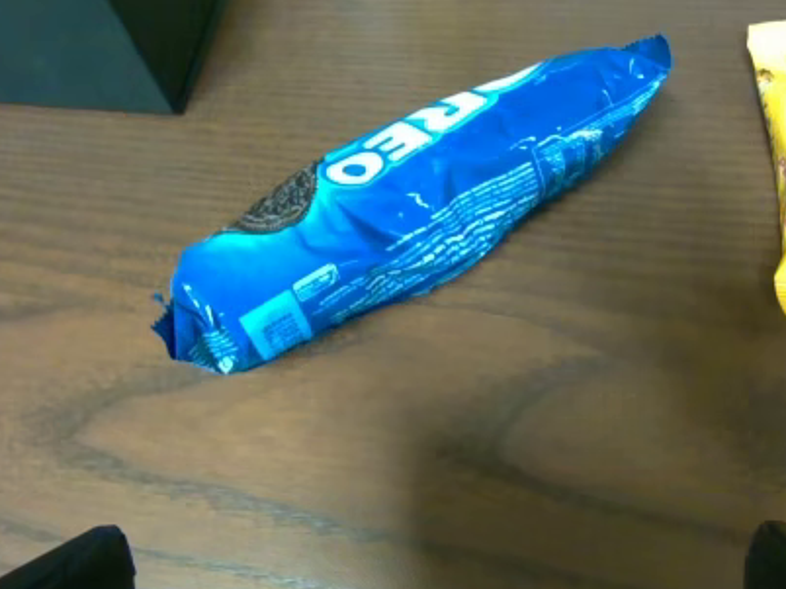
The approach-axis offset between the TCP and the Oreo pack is 12.4 cm.
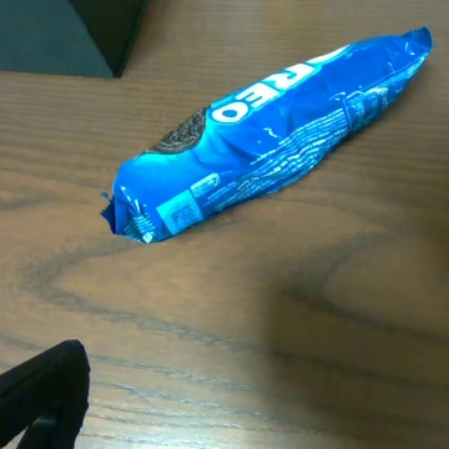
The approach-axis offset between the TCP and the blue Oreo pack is 12.4 cm.
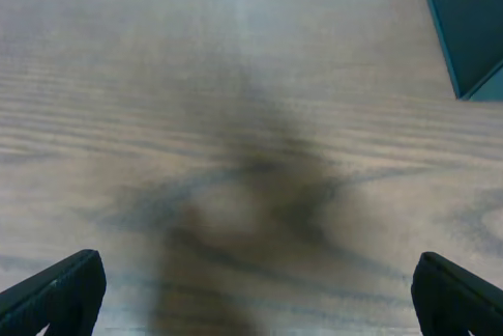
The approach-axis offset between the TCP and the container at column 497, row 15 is 15.6 cm.
